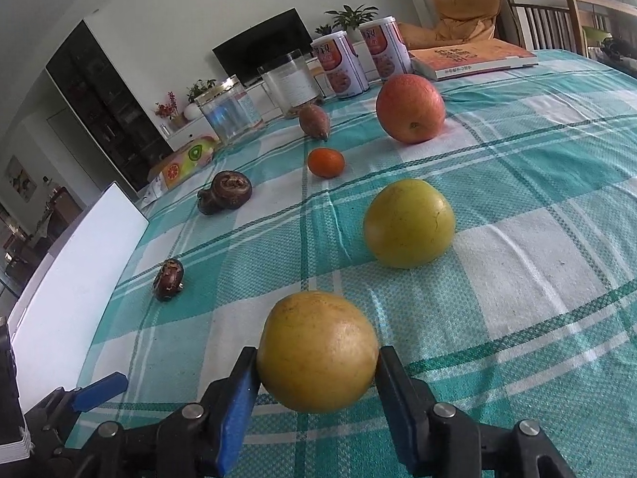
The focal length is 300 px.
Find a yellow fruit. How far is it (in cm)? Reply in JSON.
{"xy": [318, 351], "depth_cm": 9.4}
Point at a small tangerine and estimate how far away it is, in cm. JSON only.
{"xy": [325, 162], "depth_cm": 25.9}
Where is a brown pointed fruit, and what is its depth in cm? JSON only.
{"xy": [315, 121], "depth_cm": 33.8}
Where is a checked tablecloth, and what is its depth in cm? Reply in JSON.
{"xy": [553, 236], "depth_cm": 13.5}
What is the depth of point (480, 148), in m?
0.21
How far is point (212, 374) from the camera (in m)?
0.18
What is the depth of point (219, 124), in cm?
47.5
